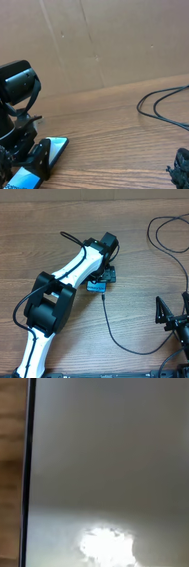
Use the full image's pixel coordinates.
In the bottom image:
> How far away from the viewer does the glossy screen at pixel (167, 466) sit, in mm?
About 74 millimetres
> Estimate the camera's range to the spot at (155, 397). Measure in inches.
About 2.7 inches
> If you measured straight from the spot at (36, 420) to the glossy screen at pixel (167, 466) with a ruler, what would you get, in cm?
About 3.7 centimetres
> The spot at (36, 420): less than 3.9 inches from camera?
Yep
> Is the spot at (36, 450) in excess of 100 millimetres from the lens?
Nope
